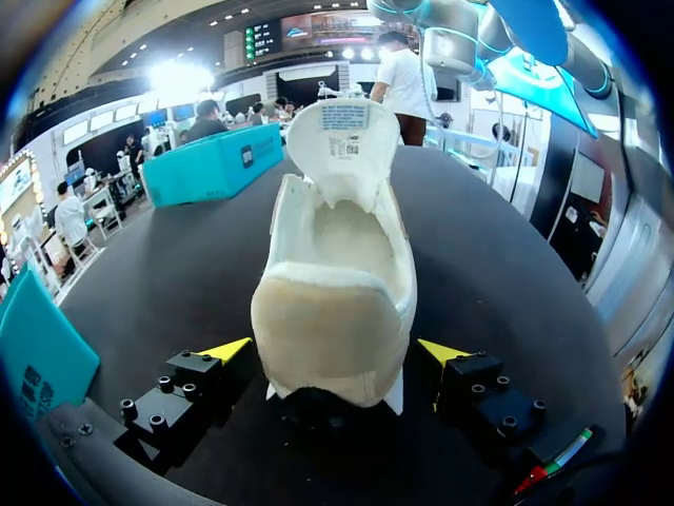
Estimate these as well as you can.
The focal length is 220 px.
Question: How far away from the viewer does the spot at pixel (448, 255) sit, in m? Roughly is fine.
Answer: Looks like 0.26 meters.

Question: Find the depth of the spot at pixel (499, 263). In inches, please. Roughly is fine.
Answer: Roughly 9 inches from the viewpoint.

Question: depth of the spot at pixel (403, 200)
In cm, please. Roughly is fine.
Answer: Approximately 39 centimeters.

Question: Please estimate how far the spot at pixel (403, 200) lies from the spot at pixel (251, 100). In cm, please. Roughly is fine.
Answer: They're about 683 centimeters apart.

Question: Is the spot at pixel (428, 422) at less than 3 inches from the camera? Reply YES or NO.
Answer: NO.

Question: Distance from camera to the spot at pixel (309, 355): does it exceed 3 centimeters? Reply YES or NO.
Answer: YES.

